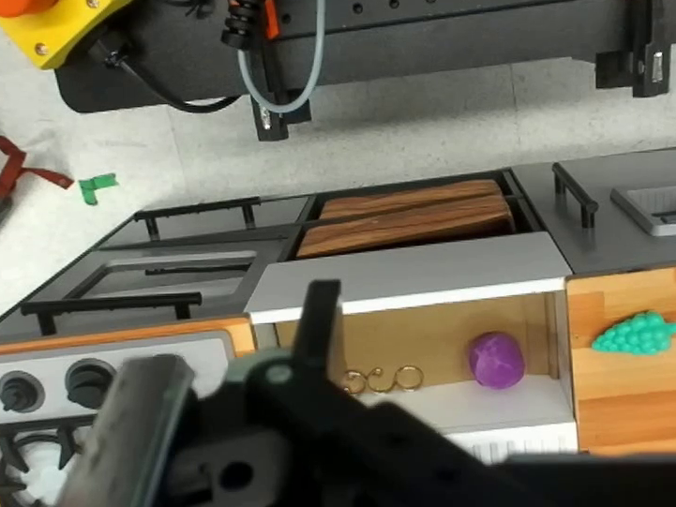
Q1. I'd like to know which is nearer the camera: the spot at pixel x=249, y=114 or the spot at pixel x=471, y=410.
A. the spot at pixel x=471, y=410
B. the spot at pixel x=249, y=114
A1. A

Q2. I'd like to know which is nearer the camera: the spot at pixel x=587, y=424 or the spot at pixel x=393, y=195.
A. the spot at pixel x=393, y=195
B. the spot at pixel x=587, y=424
A2. B

Q3. I'd like to know which is nearer the camera: the spot at pixel x=480, y=129 or the spot at pixel x=22, y=349.
A. the spot at pixel x=480, y=129
B. the spot at pixel x=22, y=349
A3. B

Q4. The spot at pixel x=249, y=114 is how far from the spot at pixel x=393, y=195?
A. 3 inches
B. 6 inches
C. 12 inches
A4. C

